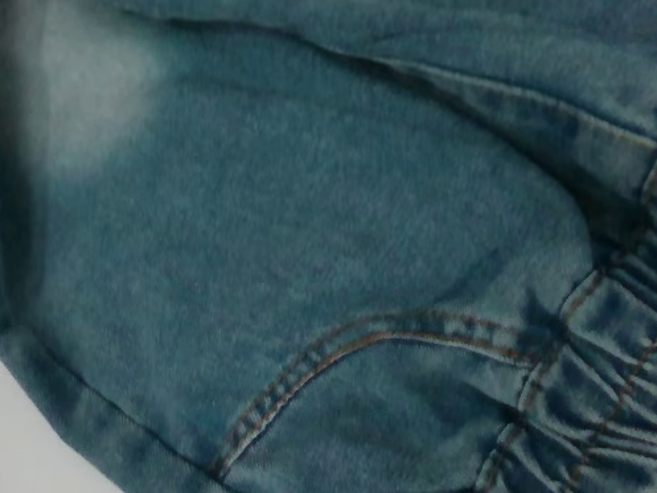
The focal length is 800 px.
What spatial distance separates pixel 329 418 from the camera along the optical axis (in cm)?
25.5

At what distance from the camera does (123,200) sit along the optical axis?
0.314m

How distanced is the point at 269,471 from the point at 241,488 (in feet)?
0.040

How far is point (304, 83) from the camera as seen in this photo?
0.295 meters

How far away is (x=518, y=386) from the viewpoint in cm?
23.8

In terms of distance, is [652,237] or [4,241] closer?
[652,237]

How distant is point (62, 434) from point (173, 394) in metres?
0.050

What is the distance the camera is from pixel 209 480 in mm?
268

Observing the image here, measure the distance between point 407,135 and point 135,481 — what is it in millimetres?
152

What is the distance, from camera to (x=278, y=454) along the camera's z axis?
257 mm

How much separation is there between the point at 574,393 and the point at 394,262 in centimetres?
6.8

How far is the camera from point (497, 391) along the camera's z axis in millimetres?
239

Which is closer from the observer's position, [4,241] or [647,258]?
[647,258]

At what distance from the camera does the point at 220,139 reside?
11.93 inches

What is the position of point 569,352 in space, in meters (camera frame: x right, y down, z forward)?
(0.070, 0.031, 0.235)

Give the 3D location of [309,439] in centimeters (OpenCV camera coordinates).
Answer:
(-0.6, 6.2, 25.4)
